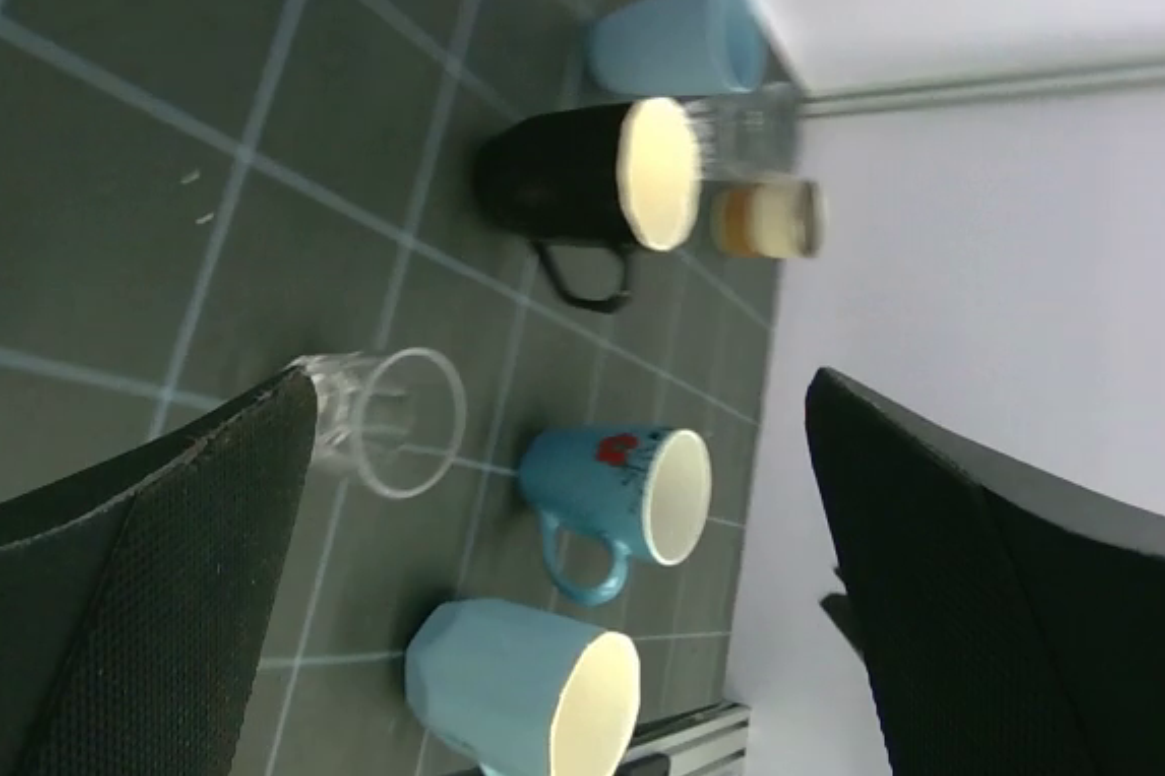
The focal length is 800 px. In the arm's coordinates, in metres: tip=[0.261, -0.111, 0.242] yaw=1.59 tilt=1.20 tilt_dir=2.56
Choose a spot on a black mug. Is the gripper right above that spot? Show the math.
Black mug: at (590, 177)
Going straight down, the gripper lands at: (18, 349)
Offset right in the image: about 0.229 m
Offset up in the image: about 0.081 m
Image right, in the arm's axes = (cos(yaw), sin(yaw)) = (cos(1.59), sin(1.59)) = (-0.019, 1.000)
Image up, in the arm's axes = (-sin(yaw), cos(yaw)) = (-1.000, -0.019)
Move = offset right * image right + offset up * image up = 0.229 * (-0.019, 1.000) + 0.081 * (-1.000, -0.019) = (-0.085, 0.227) m
Goal = tip + move = (0.261, -0.111) + (-0.085, 0.227) = (0.176, 0.116) m
Distance to move = sqrt((-0.085)^2 + 0.227^2) = 0.242 m
Lined up (within 0.02 m)? 0.242 >= 0.02, so no
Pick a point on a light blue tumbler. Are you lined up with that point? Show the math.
Light blue tumbler: at (690, 41)
Going straight down, the gripper lands at: (18, 349)
Offset right in the image: about 0.353 m
Offset up in the image: about 0.185 m
Image right, in the arm's axes = (cos(yaw), sin(yaw)) = (cos(1.59), sin(1.59)) = (-0.019, 1.000)
Image up, in the arm's axes = (-sin(yaw), cos(yaw)) = (-1.000, -0.019)
Move = offset right * image right + offset up * image up = 0.353 * (-0.019, 1.000) + 0.185 * (-1.000, -0.019) = (-0.192, 0.349) m
Goal = tip + move = (0.261, -0.111) + (-0.192, 0.349) = (0.069, 0.238) m
Distance to move = sqrt((-0.192)^2 + 0.349^2) = 0.398 m
Lined up (within 0.02 m)? 0.398 >= 0.02, so no
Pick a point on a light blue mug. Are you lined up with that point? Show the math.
Light blue mug: at (627, 488)
Going straight down, the gripper lands at: (18, 349)
Offset right in the image: about 0.275 m
Offset up in the image: about -0.091 m
Image right, in the arm's axes = (cos(yaw), sin(yaw)) = (cos(1.59), sin(1.59)) = (-0.019, 1.000)
Image up, in the arm's axes = (-sin(yaw), cos(yaw)) = (-1.000, -0.019)
Move = offset right * image right + offset up * image up = 0.275 * (-0.019, 1.000) + (-0.091) * (-1.000, -0.019) = (0.086, 0.277) m
Goal = tip + move = (0.261, -0.111) + (0.086, 0.277) = (0.347, 0.166) m
Distance to move = sqrt(0.086^2 + 0.277^2) = 0.290 m
Lined up (within 0.02 m)? 0.290 >= 0.02, so no
